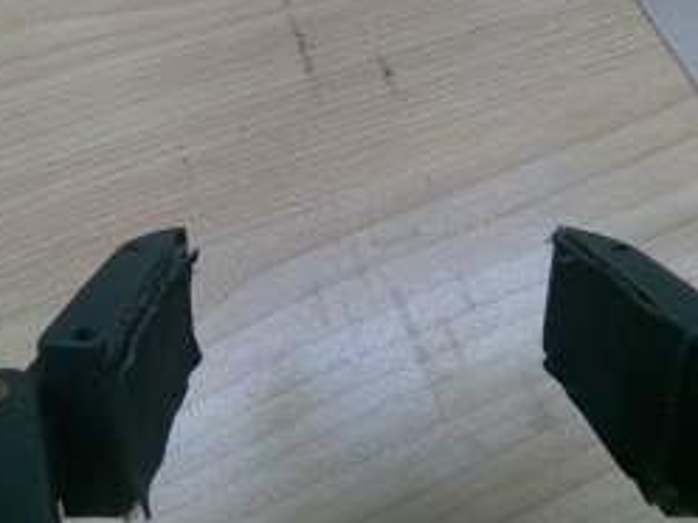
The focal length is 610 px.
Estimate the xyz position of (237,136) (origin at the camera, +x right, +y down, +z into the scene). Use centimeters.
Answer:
(-3.2, -3.6, 17.4)

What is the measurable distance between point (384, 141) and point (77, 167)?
9.0cm

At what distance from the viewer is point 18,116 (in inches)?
7.06

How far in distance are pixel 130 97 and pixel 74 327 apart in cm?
12.9

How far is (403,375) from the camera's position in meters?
0.15

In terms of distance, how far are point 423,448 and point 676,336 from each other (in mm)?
83

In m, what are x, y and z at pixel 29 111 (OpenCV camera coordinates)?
(-0.099, -0.046, 0.180)

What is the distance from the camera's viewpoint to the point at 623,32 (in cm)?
17.8

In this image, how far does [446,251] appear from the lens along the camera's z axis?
6.32 inches

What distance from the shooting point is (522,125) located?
171 mm

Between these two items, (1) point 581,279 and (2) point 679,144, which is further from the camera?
(2) point 679,144

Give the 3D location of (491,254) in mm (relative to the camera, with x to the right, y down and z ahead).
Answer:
(36, -2, 160)

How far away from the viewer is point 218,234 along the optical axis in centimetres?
16.5

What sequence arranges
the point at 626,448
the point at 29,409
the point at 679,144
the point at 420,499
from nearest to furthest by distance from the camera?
the point at 29,409, the point at 626,448, the point at 420,499, the point at 679,144

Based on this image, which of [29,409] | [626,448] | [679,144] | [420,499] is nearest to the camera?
[29,409]

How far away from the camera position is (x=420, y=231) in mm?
163

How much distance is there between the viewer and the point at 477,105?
173mm

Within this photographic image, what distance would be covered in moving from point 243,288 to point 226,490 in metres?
0.05

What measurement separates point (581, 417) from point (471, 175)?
0.07 metres

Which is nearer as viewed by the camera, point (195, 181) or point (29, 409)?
point (29, 409)

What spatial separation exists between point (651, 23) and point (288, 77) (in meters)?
0.11

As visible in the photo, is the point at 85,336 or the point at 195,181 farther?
the point at 195,181

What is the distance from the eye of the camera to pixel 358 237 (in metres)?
0.16
